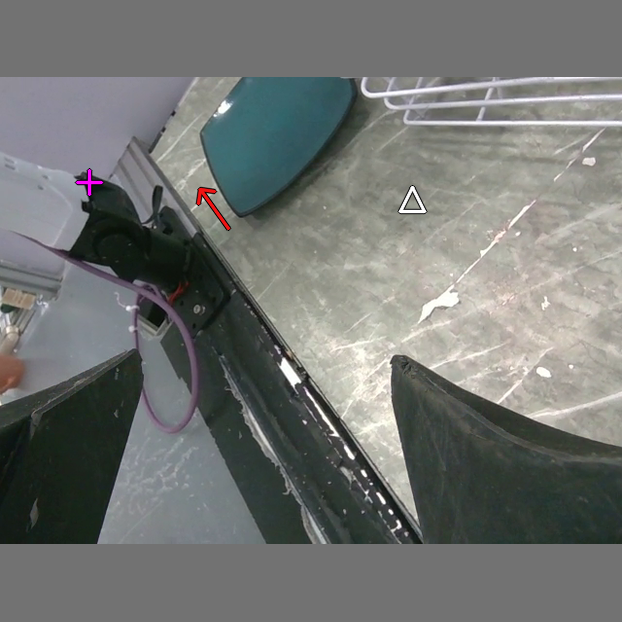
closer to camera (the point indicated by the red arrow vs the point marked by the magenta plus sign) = the point marked by the magenta plus sign
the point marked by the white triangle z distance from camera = 36 cm
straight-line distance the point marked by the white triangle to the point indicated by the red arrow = 30 cm
